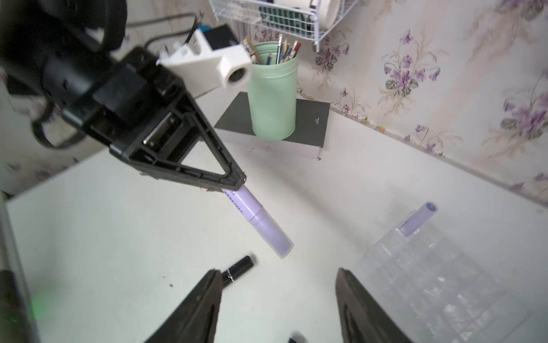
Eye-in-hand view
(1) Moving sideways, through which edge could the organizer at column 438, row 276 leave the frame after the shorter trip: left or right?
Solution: right
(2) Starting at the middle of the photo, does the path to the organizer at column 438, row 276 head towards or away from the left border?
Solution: away from
